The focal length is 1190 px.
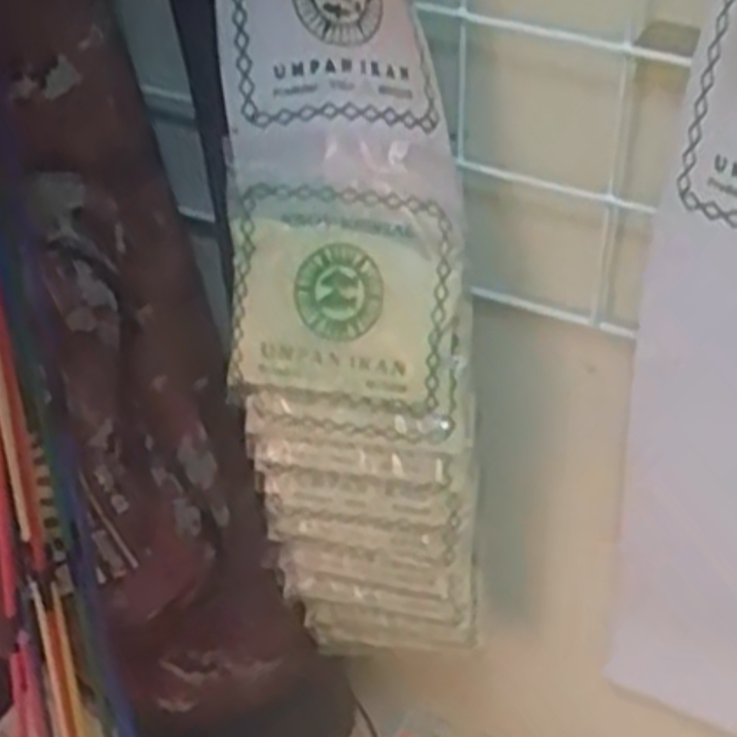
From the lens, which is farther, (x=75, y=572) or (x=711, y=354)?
(x=75, y=572)

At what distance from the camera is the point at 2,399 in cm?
48.7

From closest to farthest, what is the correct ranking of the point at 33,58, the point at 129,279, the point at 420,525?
1. the point at 33,58
2. the point at 129,279
3. the point at 420,525

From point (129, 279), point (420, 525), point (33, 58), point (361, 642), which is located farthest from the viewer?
point (361, 642)

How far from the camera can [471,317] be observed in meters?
0.49

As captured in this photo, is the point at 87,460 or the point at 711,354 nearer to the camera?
the point at 711,354

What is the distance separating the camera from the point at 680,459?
0.48 meters

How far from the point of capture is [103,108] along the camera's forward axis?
0.46 m

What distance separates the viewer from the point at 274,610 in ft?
1.98

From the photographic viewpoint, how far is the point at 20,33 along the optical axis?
0.42 m

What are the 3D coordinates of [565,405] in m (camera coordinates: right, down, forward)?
(0.087, 0.016, 0.523)

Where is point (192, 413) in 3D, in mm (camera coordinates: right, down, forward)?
(-76, 20, 521)

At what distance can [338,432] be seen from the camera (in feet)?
1.66

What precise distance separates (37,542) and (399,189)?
0.22 metres

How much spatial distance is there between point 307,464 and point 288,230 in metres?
0.10

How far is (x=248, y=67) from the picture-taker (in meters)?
0.45

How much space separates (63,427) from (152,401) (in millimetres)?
38

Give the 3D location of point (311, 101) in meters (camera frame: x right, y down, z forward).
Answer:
(-0.022, -0.102, 0.467)

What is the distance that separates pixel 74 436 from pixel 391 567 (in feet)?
0.52

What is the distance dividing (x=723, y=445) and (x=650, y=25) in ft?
0.53

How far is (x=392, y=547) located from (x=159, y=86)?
0.770 feet

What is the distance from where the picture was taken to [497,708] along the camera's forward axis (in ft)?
2.28

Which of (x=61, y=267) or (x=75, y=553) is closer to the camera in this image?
(x=61, y=267)
